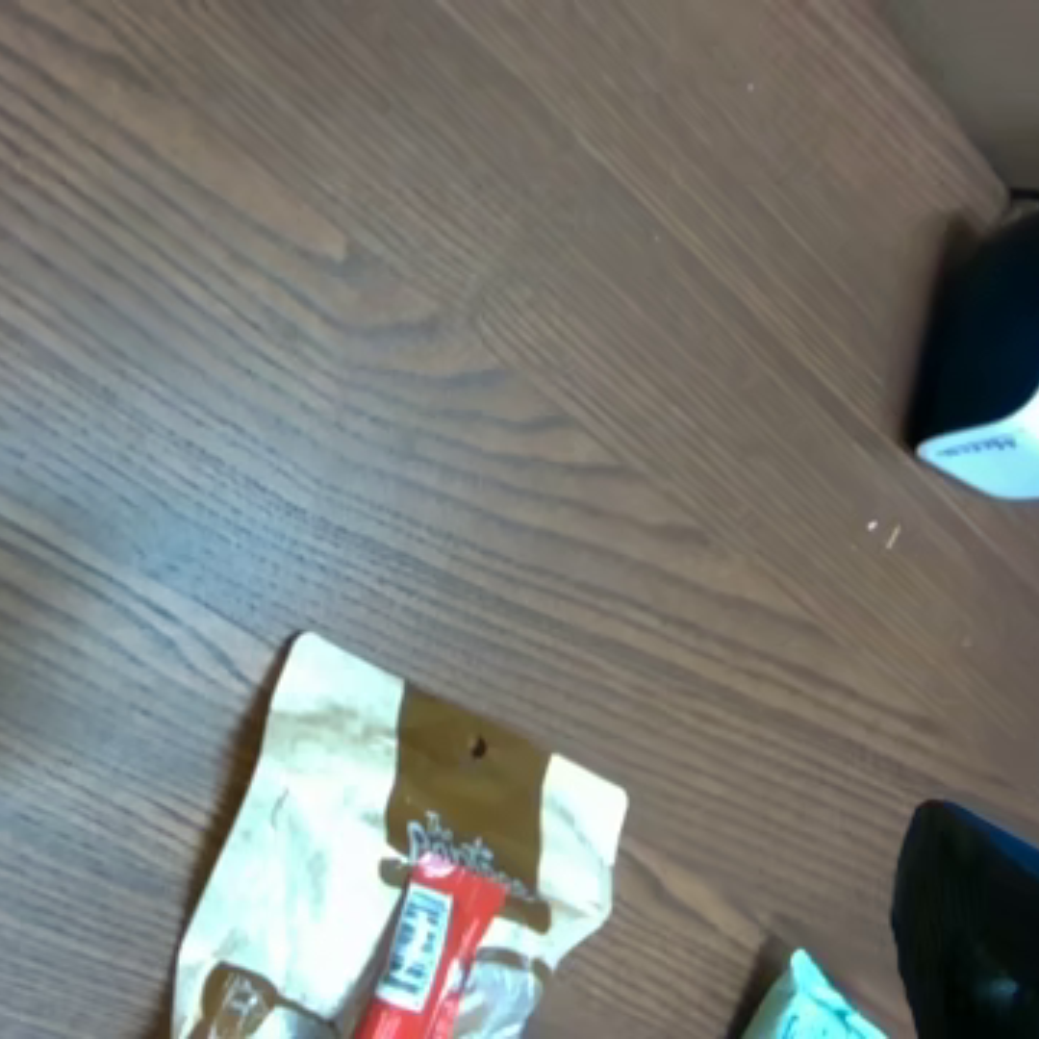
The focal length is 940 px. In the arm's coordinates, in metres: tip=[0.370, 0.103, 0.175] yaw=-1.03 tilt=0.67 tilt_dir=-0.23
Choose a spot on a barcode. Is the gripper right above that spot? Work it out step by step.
Barcode: at (405, 982)
Where the gripper would land: (63, 639)
Offset right in the image ≈ 0.089 m
Offset up in the image ≈ -0.099 m
Image right, in the arm's axes = (cos(yaw), sin(yaw)) = (cos(-1.03), sin(-1.03)) = (0.515, -0.857)
Image up, in the arm's axes = (-sin(yaw), cos(yaw)) = (0.857, 0.515)
Move = offset right * image right + offset up * image up = 0.089 * (0.515, -0.857) + (-0.099) * (0.857, 0.515) = (-0.039, -0.127) m
Target = tip + move = (0.370, 0.103) + (-0.039, -0.127) = (0.331, -0.024) m
Length of the move = sqrt((-0.039)^2 + (-0.127)^2) = 0.133 m
Lined up (within 0.02 m)? 0.133 >= 0.02, so no
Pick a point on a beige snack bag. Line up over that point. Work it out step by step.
Beige snack bag: at (393, 780)
Where the gripper would land: (63, 639)
Offset right in the image ≈ 0.093 m
Offset up in the image ≈ -0.044 m
Image right, in the arm's axes = (cos(yaw), sin(yaw)) = (cos(-1.03), sin(-1.03)) = (0.515, -0.857)
Image up, in the arm's axes = (-sin(yaw), cos(yaw)) = (0.857, 0.515)
Move = offset right * image right + offset up * image up = 0.093 * (0.515, -0.857) + (-0.044) * (0.857, 0.515) = (0.010, -0.102) m
Target = tip + move = (0.370, 0.103) + (0.010, -0.102) = (0.380, 0.001) m
Length of the move = sqrt(0.010^2 + (-0.102)^2) = 0.102 m
Lined up before the move (within 0.02 m)? 0.102 >= 0.02, so no
